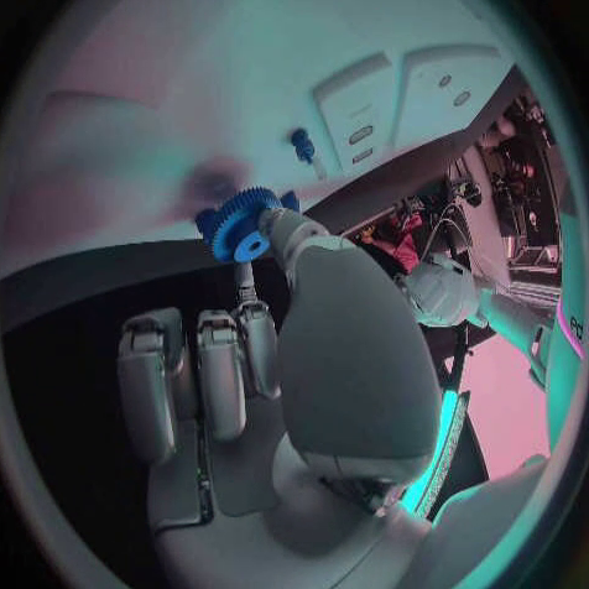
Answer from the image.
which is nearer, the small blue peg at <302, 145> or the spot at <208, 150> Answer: That would be the spot at <208, 150>.
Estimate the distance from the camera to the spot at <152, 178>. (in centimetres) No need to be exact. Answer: It's 7 cm away.
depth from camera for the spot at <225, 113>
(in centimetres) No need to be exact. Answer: 6 cm from the camera.
